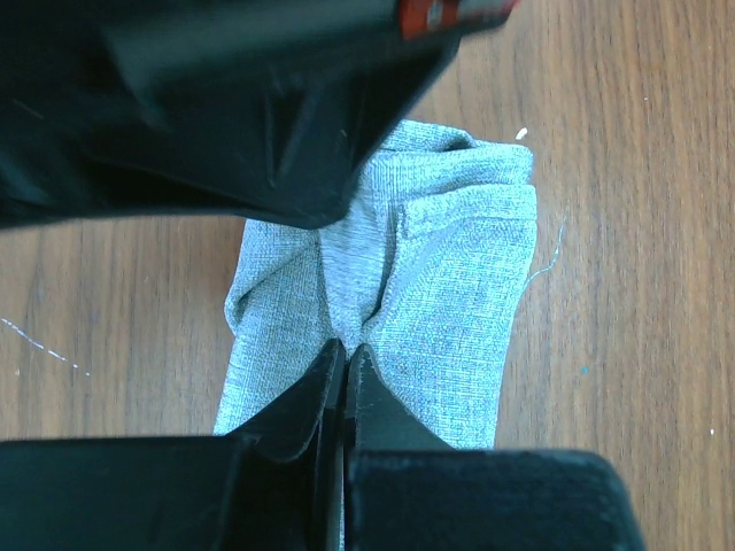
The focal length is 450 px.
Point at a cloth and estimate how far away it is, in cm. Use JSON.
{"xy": [417, 276], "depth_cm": 13.9}
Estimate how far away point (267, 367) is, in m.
0.15
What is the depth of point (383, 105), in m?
0.09
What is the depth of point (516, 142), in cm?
16.9
